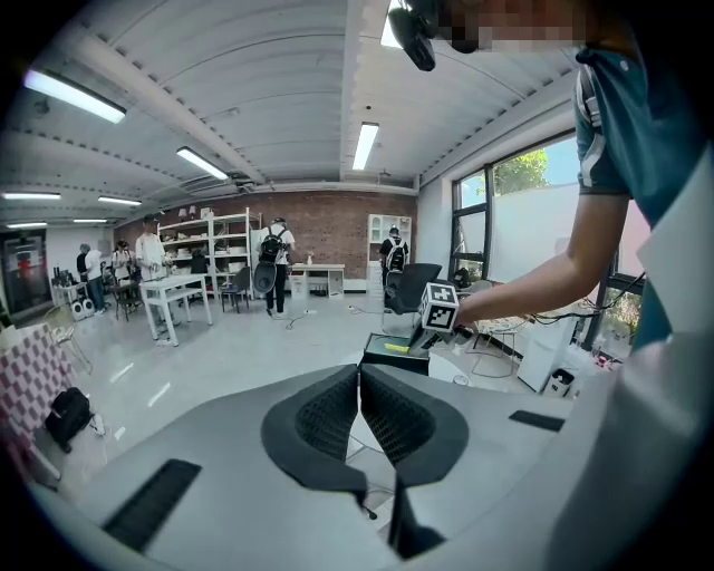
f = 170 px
[request] the depth at pixel 405,302 (metres)? Return JSON.
[reply] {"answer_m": 2.23}
[request] Let me know the depth of pixel 234,226. Measure in metres. Return JSON.
[reply] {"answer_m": 4.18}
[request] Which is farther away in this picture, pixel 363,305 or pixel 295,320? Return JSON.
[reply] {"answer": "pixel 363,305"}
